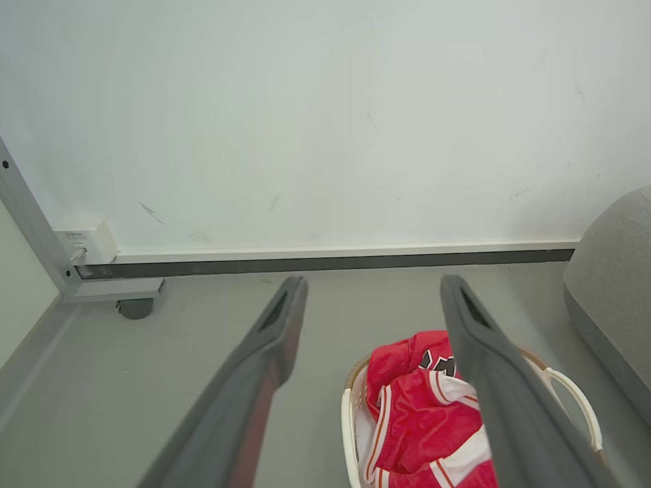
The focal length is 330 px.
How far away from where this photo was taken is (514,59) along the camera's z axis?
23.25 inches

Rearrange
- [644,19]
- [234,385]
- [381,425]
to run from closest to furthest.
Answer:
[234,385]
[381,425]
[644,19]

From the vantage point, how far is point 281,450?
508 mm

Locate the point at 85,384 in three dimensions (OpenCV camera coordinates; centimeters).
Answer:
(-43.3, 25.6, 62.4)

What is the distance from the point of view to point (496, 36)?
572mm

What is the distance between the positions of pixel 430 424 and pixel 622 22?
79.0 cm

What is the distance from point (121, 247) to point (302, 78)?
569 millimetres

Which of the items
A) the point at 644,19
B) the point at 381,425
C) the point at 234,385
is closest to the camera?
the point at 234,385

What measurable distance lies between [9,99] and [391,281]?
83.8 centimetres

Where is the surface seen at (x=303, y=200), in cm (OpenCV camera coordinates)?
(-4.7, -9.8, 75.7)

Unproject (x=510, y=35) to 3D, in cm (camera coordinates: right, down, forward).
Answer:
(33.6, -38.3, 57.0)

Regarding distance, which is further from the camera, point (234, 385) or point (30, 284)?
point (30, 284)

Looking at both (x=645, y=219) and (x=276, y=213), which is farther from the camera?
(x=276, y=213)

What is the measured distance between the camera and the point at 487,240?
82.3cm

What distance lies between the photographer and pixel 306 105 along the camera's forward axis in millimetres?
646

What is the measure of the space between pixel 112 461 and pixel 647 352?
0.834m

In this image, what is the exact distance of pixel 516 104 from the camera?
24.97 inches

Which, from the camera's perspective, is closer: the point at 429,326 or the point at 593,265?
the point at 593,265

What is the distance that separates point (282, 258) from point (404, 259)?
0.313 m

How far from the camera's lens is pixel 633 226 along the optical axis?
474mm

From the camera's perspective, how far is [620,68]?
58.7 cm

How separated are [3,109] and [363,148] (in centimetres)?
67.0

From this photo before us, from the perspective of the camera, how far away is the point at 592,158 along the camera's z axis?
693mm
